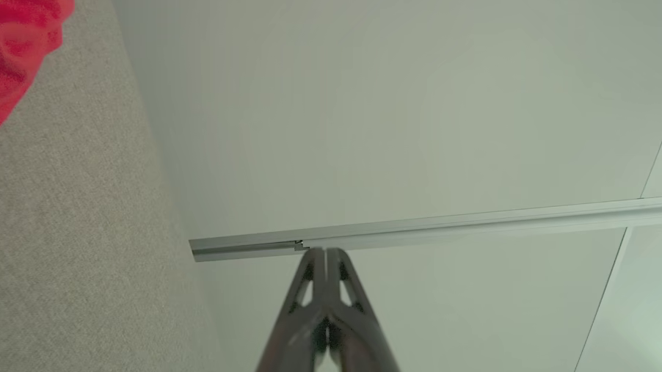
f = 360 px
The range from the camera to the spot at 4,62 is 5 in.
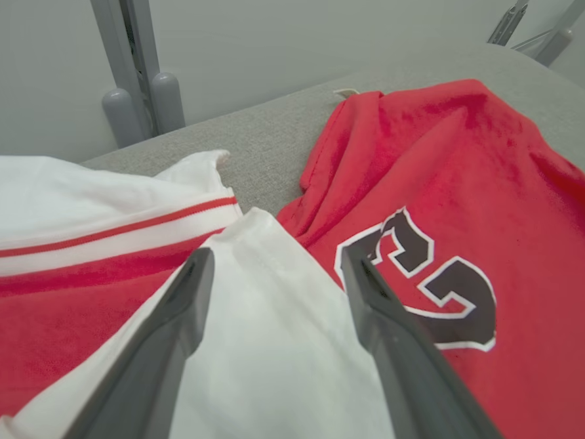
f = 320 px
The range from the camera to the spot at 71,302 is 5 in.
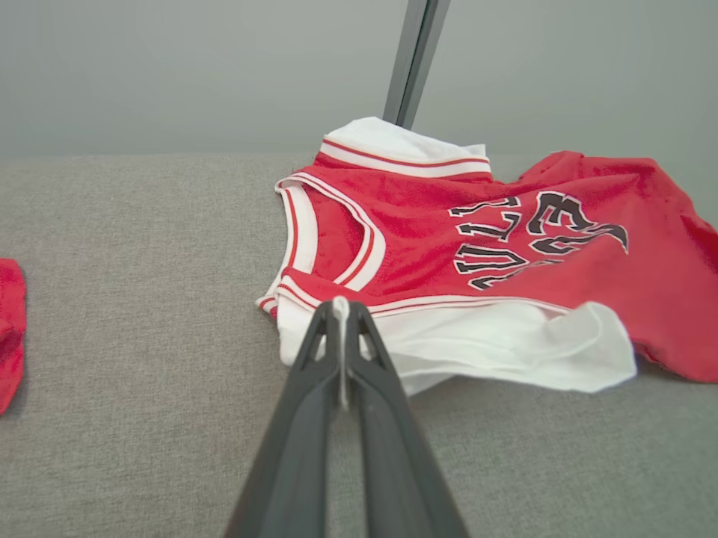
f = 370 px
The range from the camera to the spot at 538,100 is 27 in.
